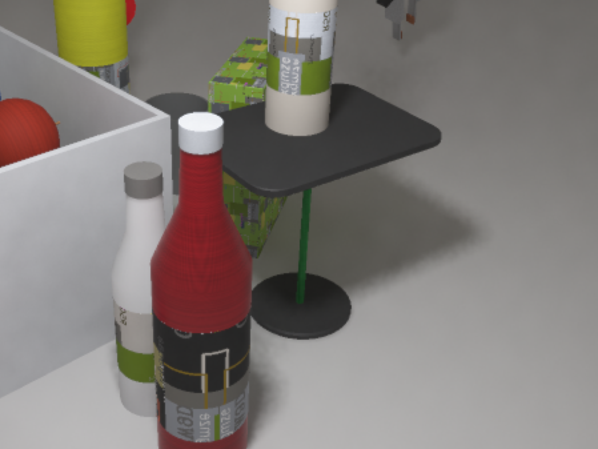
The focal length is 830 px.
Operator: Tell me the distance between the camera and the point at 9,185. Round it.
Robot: approximately 66 centimetres
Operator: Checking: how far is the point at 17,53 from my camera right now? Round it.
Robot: approximately 91 centimetres
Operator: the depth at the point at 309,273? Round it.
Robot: approximately 92 centimetres
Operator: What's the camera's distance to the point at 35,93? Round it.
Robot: approximately 91 centimetres
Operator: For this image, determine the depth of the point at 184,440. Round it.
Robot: approximately 66 centimetres
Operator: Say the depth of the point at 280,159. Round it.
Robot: approximately 72 centimetres
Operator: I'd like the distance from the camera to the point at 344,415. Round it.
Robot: approximately 75 centimetres
